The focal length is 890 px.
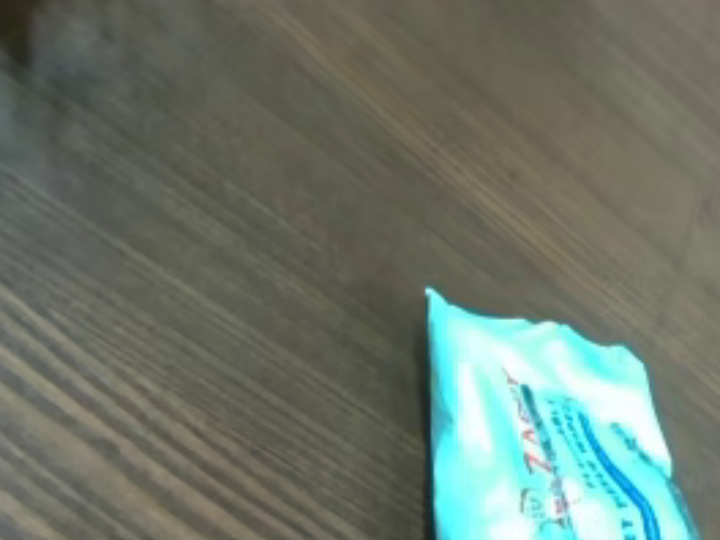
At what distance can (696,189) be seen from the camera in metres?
0.368

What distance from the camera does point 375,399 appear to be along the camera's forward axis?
240 mm

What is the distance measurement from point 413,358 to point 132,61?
0.114 metres

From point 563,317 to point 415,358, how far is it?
0.213 ft

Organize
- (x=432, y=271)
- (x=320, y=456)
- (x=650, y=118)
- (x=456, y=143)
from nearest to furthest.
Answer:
(x=320, y=456) → (x=432, y=271) → (x=456, y=143) → (x=650, y=118)

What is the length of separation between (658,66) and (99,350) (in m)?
0.294

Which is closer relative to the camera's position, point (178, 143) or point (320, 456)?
point (320, 456)

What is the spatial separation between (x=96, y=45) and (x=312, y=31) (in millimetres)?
74

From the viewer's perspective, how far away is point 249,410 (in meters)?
0.221

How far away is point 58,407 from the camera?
20.0 cm

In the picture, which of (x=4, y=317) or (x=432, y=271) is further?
(x=432, y=271)

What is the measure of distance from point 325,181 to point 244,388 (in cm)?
7.5

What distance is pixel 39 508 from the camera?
18.7 cm

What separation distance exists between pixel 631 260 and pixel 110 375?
197mm

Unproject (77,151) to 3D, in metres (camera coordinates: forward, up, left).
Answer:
(0.233, 0.030, 0.071)

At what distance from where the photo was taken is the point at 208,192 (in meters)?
0.247

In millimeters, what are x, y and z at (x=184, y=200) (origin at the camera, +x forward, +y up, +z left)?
(241, 18, 46)

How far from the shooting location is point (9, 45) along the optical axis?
0.781ft

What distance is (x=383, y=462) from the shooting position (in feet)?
0.762

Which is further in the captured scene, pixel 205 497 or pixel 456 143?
pixel 456 143

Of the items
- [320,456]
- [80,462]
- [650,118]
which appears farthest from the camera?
[650,118]

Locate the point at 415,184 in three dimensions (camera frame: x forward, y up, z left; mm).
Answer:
(286, 27, -18)

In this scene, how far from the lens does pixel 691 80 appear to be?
40.8 centimetres
